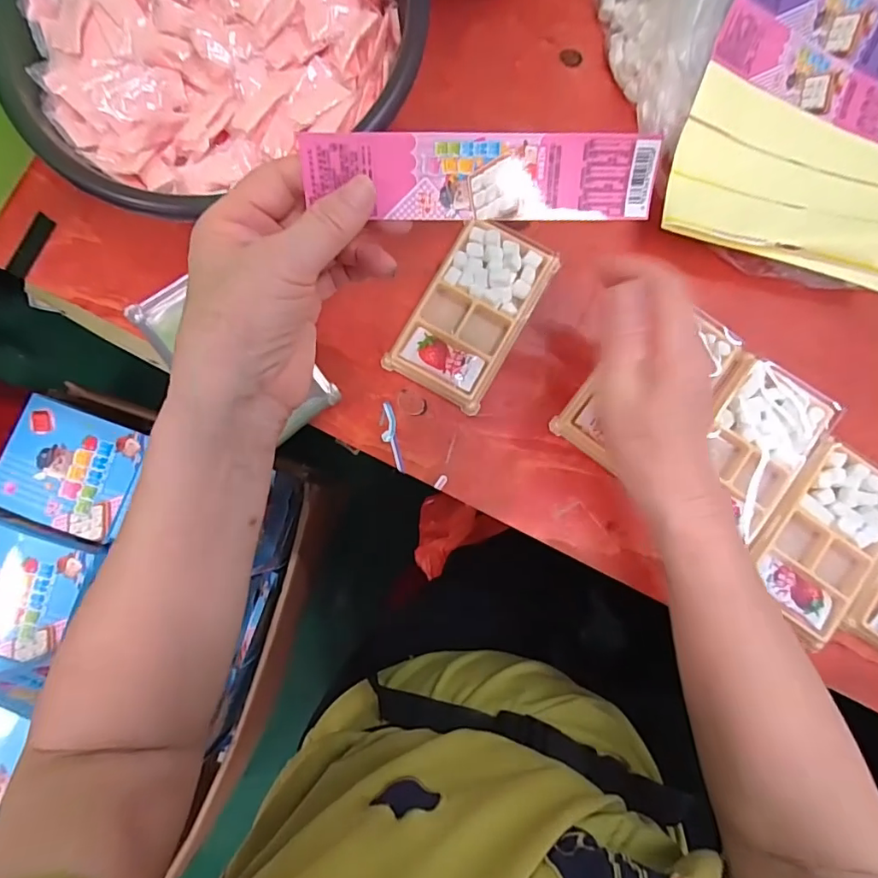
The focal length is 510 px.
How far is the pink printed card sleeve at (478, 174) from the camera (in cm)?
24.6
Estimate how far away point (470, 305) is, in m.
0.381
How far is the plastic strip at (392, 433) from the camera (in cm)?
38.1
